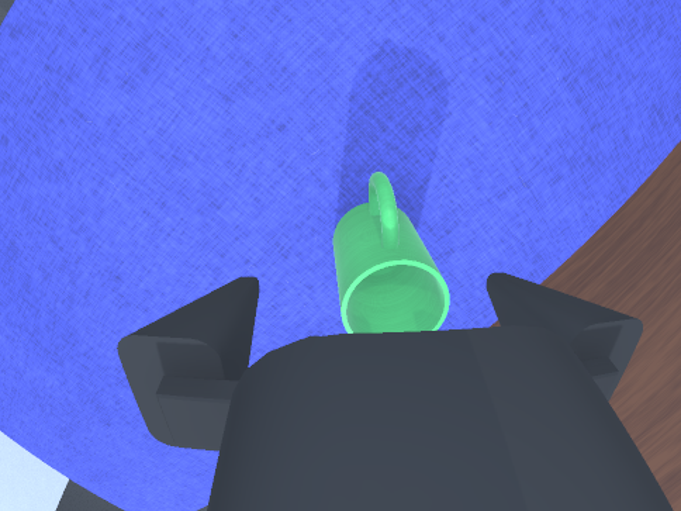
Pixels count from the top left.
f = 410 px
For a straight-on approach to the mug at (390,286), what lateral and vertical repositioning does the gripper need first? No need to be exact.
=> right 4 cm and down 10 cm
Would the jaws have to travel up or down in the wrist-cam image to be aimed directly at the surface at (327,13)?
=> up
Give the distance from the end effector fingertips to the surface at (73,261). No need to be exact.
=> roughly 32 cm
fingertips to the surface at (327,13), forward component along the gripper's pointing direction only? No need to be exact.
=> roughly 19 cm
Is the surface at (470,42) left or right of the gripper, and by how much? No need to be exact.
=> right 9 cm
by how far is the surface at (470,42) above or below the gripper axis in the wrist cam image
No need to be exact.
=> up 8 cm
